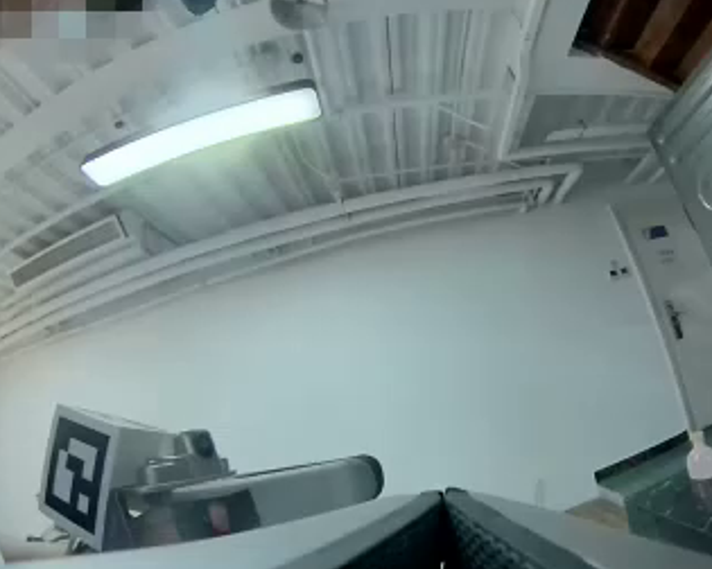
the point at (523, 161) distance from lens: 221 cm.
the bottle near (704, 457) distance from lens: 44 cm.
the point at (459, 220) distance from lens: 262 cm.
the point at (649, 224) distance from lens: 229 cm.
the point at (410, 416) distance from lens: 224 cm.
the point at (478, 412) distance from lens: 215 cm.
